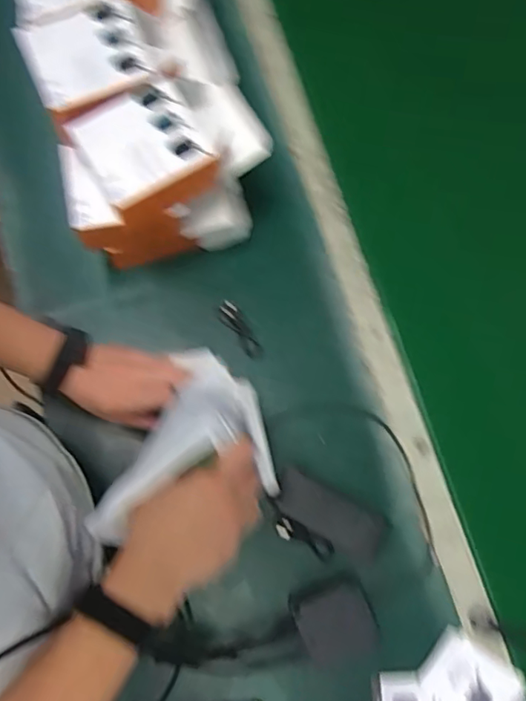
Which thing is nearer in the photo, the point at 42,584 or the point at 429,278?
the point at 42,584

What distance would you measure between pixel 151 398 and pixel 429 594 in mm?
396

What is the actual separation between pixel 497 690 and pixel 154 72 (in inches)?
29.22

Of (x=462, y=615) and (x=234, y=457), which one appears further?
(x=462, y=615)

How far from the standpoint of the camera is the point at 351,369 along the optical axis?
0.704 m

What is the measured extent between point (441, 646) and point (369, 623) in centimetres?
8.3

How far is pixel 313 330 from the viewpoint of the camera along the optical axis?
0.712 m

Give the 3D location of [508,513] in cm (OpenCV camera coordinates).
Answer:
(36.1, 24.0, 84.3)

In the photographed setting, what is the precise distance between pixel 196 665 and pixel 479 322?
668 mm

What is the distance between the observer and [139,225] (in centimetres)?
60.0

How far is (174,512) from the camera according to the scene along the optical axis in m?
0.413

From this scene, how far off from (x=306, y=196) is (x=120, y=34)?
11.61 inches

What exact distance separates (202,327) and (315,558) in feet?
1.004

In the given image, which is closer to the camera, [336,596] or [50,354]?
[50,354]

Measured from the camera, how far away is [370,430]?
0.674 meters

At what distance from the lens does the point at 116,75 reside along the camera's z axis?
555mm

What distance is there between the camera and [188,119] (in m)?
0.556

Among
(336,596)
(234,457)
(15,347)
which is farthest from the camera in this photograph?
(336,596)

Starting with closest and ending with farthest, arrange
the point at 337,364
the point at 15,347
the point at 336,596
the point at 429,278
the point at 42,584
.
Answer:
the point at 42,584 < the point at 15,347 < the point at 336,596 < the point at 337,364 < the point at 429,278

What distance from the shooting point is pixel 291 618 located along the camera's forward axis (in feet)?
1.983

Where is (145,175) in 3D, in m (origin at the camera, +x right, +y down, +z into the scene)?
(-0.111, -0.164, 0.533)

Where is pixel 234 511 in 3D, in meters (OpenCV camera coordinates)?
(-0.022, 0.127, 0.441)

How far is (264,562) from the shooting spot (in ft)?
2.135
